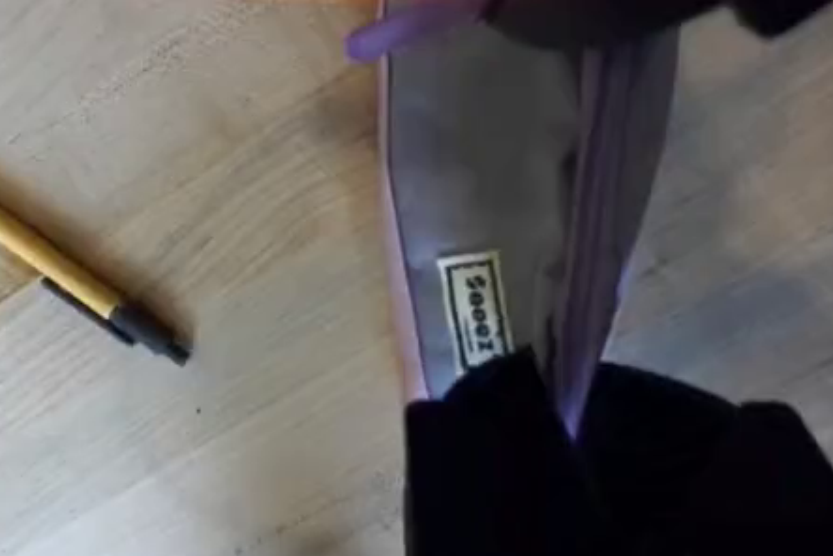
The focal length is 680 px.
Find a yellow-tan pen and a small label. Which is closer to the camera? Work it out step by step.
Yellow-tan pen: pixel (72, 284), depth ≈ 26.5 cm
Small label: pixel (473, 290), depth ≈ 21.4 cm
Compare the depths: 21.4 < 26.5
Closer: small label
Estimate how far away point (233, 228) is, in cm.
26.5
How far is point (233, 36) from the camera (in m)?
0.253
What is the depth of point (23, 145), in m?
0.267
